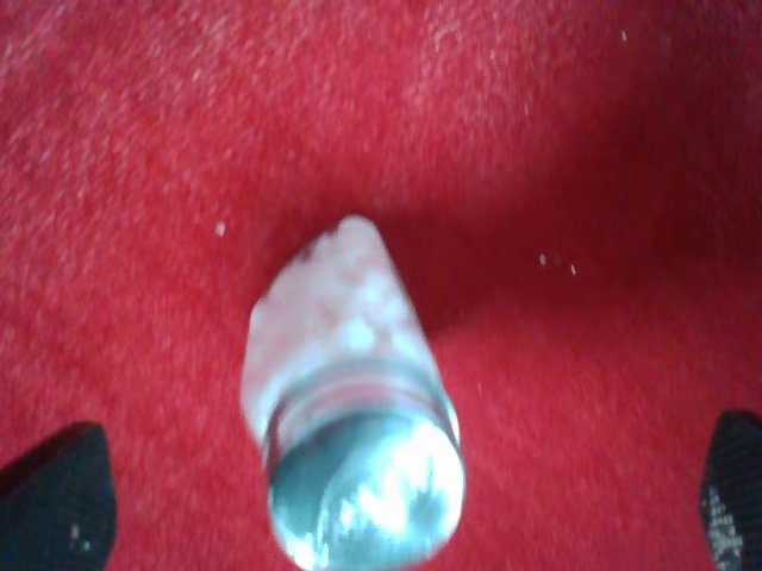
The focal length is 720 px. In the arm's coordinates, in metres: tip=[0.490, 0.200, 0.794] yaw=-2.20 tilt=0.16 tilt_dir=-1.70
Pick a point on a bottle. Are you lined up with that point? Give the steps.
Bottle: at (351, 393)
Where the gripper would land: (407, 465)
Offset right in the image ≈ -0.009 m
Offset up in the image ≈ 0.014 m
Image right, in the arm's axes = (cos(yaw), sin(yaw)) = (cos(-2.20), sin(-2.20)) = (-0.589, -0.808)
Image up, in the arm's axes = (-sin(yaw), cos(yaw)) = (0.808, -0.589)
Move = offset right * image right + offset up * image up = -0.009 * (-0.589, -0.808) + 0.014 * (0.808, -0.589) = (0.017, -0.001) m
Goal = tip + move = (0.490, 0.200) + (0.017, -0.001) = (0.507, 0.199) m
Distance to move = sqrt(0.017^2 + (-0.001)^2) = 0.017 m
Lined up (within 0.02 m)? 0.017 < 0.02, so yes
